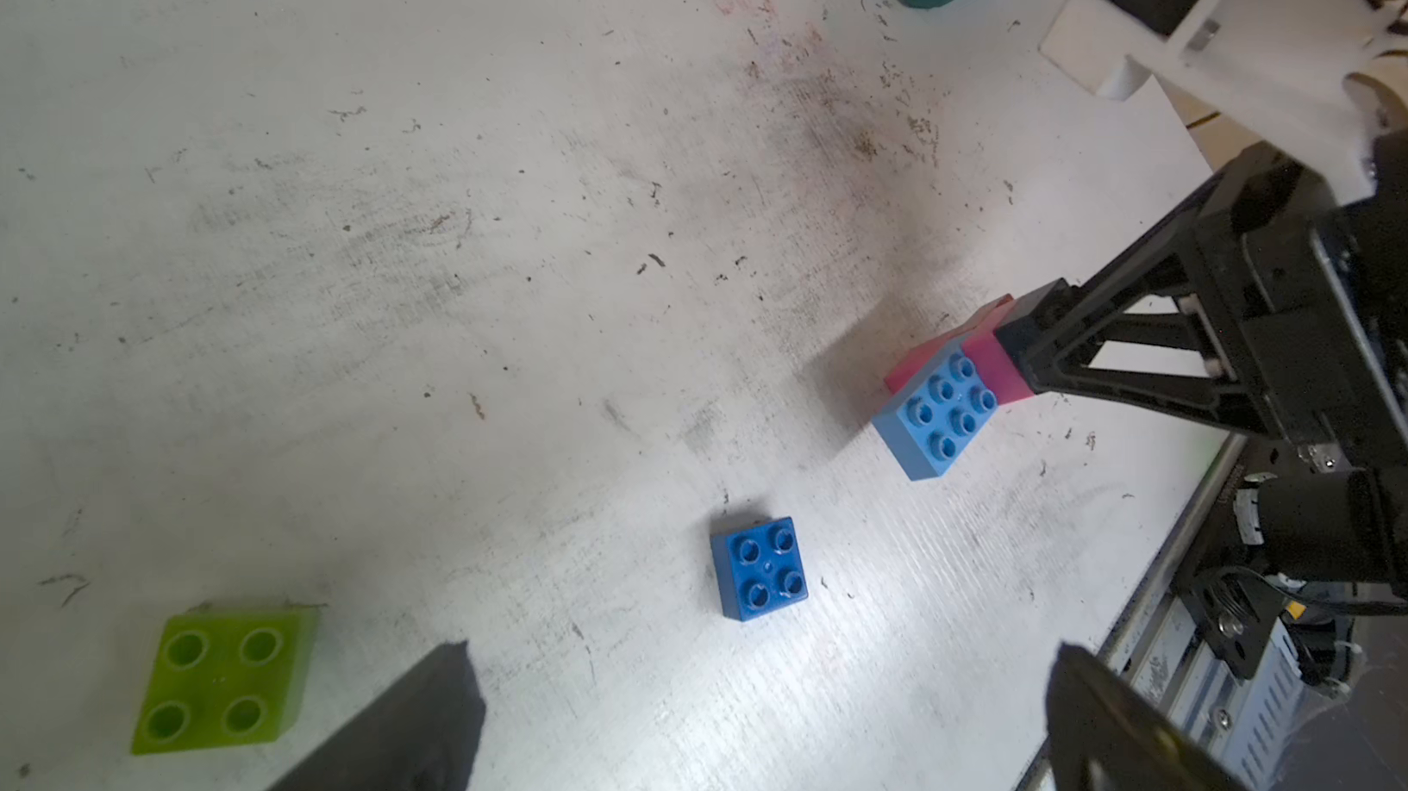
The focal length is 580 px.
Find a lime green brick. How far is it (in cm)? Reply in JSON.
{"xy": [233, 660], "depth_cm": 16.0}
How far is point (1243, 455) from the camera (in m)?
0.418
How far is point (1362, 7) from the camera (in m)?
0.144
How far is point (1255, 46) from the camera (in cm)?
15.0
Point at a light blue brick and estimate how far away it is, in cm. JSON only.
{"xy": [940, 408], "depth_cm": 24.4}
